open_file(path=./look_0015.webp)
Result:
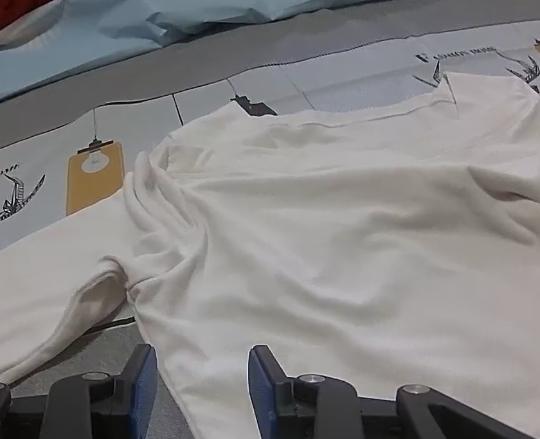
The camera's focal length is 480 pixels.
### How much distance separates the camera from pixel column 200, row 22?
68.2 cm.

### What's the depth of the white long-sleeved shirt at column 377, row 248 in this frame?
32.9 cm.

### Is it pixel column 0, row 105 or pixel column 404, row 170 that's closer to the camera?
Pixel column 404, row 170.

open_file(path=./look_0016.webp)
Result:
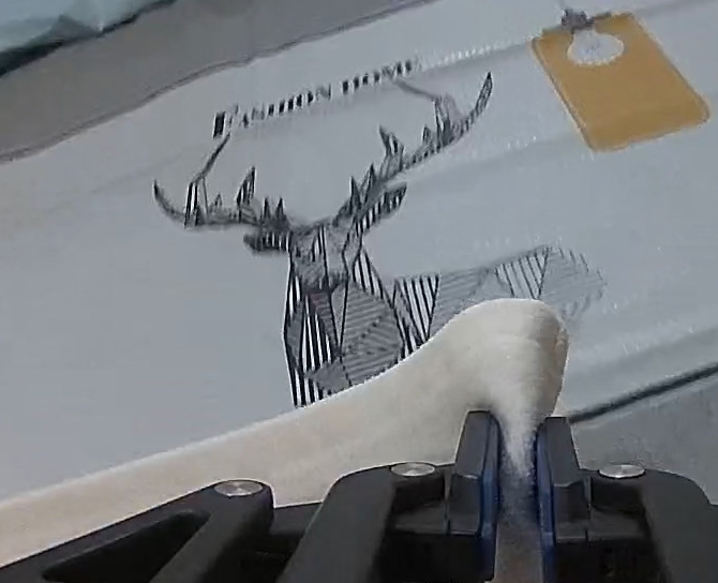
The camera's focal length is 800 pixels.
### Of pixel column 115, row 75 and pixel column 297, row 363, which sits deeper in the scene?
Pixel column 115, row 75.

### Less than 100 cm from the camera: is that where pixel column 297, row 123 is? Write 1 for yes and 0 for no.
1

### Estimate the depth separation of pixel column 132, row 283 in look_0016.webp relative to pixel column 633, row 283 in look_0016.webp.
10.2 cm.

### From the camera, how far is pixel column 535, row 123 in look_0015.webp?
41.1 cm.

